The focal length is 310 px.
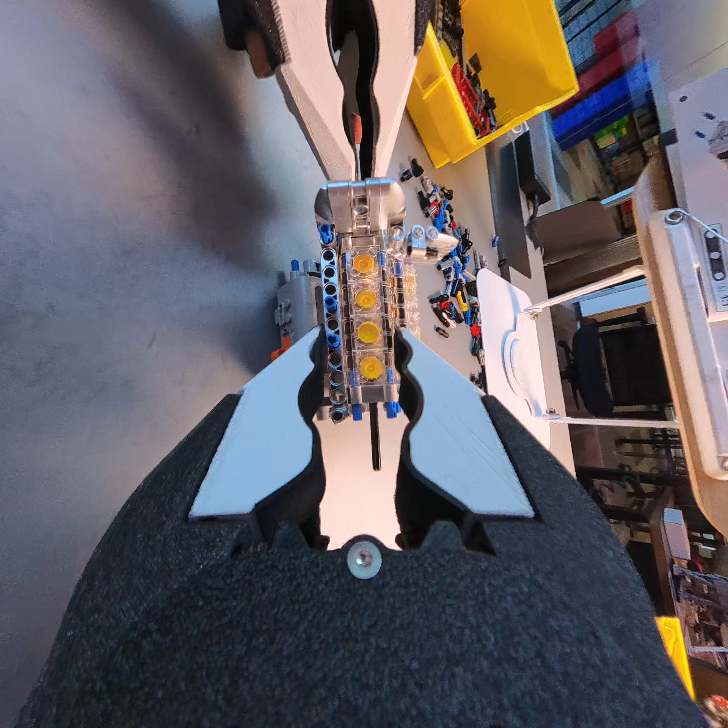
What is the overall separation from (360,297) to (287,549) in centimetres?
10.6

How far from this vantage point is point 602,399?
1.719 metres

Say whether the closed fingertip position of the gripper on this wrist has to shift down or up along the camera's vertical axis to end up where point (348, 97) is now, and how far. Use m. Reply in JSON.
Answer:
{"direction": "up", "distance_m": 0.128}

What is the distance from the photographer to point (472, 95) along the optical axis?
1.348 ft

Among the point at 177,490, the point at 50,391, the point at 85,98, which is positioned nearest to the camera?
the point at 177,490

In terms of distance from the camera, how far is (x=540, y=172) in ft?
1.686

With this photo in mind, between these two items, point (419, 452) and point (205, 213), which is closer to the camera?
point (419, 452)

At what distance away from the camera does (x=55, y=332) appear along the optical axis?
0.117 m

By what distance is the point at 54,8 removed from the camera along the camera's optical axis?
0.434 ft

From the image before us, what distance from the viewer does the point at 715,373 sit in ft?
0.728

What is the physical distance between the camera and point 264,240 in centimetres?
18.3

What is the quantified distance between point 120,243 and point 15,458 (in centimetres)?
9.2

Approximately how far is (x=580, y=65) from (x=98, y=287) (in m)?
5.990

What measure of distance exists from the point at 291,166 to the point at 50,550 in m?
0.228

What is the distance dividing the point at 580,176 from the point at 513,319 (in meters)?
5.969

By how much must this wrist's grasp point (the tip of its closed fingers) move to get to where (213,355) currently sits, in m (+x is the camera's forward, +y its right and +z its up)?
(0.001, -0.076, -0.010)

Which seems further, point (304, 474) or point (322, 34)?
point (322, 34)

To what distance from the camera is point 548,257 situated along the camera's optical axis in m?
2.389

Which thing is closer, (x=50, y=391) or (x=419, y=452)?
(x=419, y=452)

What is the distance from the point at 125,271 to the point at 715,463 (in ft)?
1.277

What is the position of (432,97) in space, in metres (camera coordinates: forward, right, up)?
(0.280, 0.062, 0.244)

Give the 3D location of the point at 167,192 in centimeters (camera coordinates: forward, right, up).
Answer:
(15.1, -9.7, 8.5)

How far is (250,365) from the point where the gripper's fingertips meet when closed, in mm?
65

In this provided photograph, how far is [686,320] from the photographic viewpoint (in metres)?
0.233

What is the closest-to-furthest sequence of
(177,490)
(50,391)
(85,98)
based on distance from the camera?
(177,490), (50,391), (85,98)

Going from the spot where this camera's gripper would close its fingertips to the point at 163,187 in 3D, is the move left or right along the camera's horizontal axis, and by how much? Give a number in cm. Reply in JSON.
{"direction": "left", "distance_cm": 9.9}

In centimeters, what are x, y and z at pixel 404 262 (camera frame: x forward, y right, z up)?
(15.6, 2.1, 5.2)
